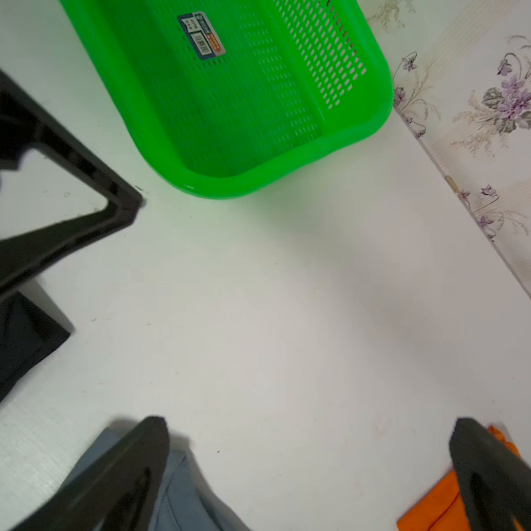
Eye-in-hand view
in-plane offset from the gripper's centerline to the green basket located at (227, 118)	left: 91 millimeters, up: 74 millimeters
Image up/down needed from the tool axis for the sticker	up
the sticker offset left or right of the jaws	left: 132 millimeters
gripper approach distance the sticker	371 millimeters
